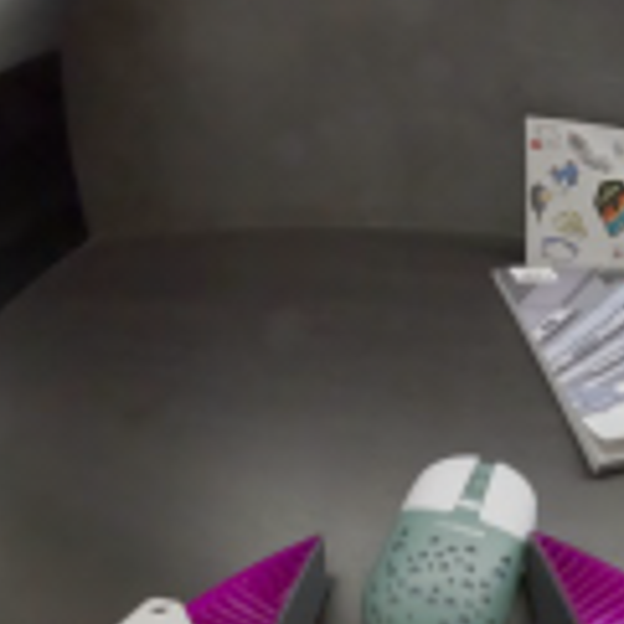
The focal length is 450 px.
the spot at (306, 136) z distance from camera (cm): 51.4
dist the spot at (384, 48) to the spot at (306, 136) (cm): 14.0
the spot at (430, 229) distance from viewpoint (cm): 51.2
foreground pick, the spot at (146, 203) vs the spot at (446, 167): spot at (446, 167)
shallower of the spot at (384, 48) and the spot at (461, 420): spot at (461, 420)
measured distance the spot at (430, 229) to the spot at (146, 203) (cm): 43.0
